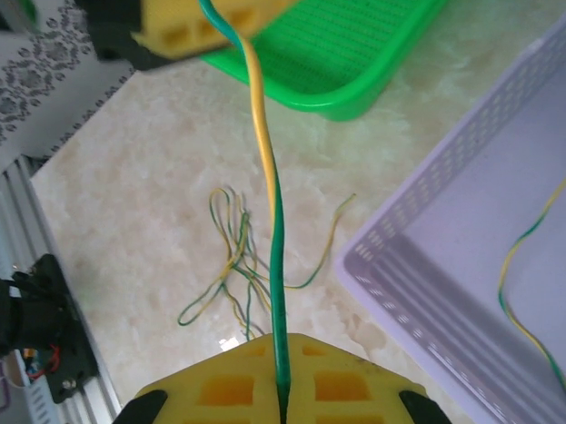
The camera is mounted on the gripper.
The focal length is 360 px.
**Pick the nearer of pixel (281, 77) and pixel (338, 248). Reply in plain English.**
Pixel (338, 248) is closest.

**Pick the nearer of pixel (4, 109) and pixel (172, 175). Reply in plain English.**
Pixel (172, 175) is closest.

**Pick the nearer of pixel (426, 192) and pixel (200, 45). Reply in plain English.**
Pixel (200, 45) is closest.

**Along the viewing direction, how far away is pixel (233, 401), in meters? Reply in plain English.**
0.070 meters or so.

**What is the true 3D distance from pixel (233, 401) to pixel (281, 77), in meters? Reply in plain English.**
approx 0.433 meters

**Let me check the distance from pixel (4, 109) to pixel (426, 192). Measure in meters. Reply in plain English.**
It comes to 0.626 meters.

